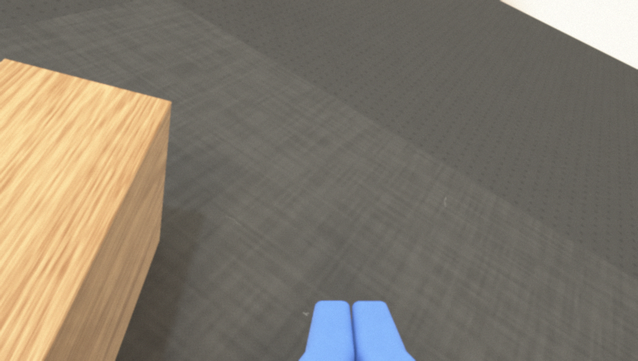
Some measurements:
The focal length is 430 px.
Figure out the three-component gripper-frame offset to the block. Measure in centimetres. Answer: left by 7.8, then up by 3.1, then forward by 0.9
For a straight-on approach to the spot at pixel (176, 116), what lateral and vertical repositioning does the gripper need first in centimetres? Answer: left by 11.1, then up by 3.3
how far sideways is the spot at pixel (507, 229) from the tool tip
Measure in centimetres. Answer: right by 13.1
